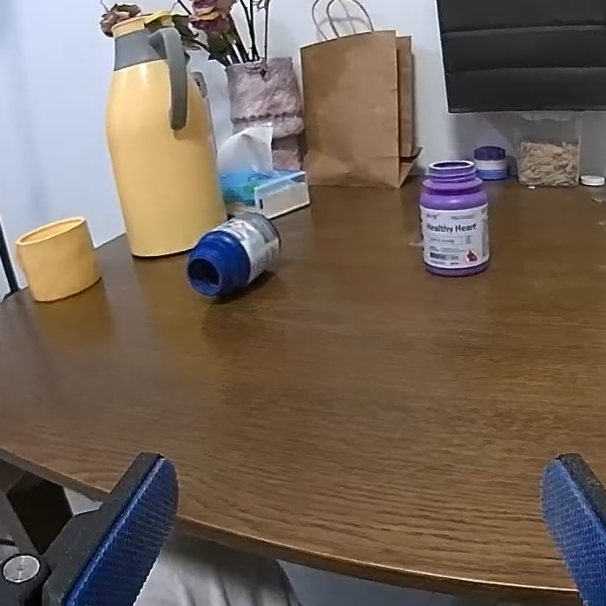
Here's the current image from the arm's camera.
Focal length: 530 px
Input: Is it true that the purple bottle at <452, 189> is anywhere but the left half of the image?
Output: Yes
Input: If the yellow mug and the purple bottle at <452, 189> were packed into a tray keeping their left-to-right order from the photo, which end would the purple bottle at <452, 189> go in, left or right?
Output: Right
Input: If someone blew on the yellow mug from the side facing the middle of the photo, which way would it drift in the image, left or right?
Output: Left
